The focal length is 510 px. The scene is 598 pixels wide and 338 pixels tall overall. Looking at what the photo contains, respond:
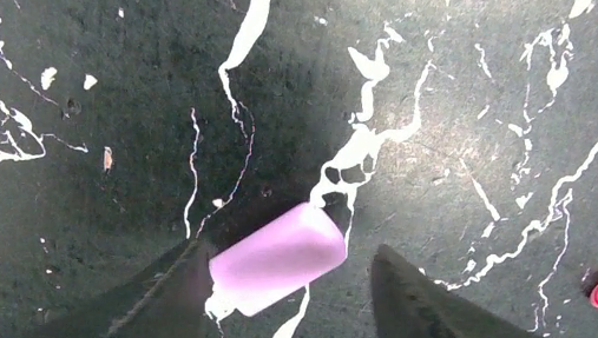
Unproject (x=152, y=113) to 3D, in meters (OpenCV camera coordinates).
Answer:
(-0.044, -0.016, 0.153)

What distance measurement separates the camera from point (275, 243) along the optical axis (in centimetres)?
15.4

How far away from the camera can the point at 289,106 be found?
15.4 cm

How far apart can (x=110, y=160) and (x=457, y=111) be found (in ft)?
0.355

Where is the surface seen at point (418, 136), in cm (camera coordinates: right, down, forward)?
(3.7, -1.0, 16.0)

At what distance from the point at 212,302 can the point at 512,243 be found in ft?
0.354

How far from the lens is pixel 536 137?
0.531ft

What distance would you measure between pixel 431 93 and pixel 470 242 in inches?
2.21

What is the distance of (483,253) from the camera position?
7.03 inches

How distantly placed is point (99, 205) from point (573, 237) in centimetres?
16.2

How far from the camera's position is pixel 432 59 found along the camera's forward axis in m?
0.151

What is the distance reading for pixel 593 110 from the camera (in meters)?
0.159

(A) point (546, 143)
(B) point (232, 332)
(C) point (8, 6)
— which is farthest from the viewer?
(B) point (232, 332)

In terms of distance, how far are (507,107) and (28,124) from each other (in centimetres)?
14.5

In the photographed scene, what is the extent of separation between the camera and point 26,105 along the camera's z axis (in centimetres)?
15.0

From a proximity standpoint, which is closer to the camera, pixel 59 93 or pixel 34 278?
pixel 59 93

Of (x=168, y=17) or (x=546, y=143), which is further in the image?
(x=546, y=143)

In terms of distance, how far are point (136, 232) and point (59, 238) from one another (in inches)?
1.02

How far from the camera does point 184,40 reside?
0.145m

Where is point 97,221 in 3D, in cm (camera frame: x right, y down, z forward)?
(-6.6, 1.7, 16.6)

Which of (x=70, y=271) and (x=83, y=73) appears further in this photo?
(x=70, y=271)

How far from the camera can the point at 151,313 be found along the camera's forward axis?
9.4 cm

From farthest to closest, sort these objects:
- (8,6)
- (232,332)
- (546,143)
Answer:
(232,332), (546,143), (8,6)
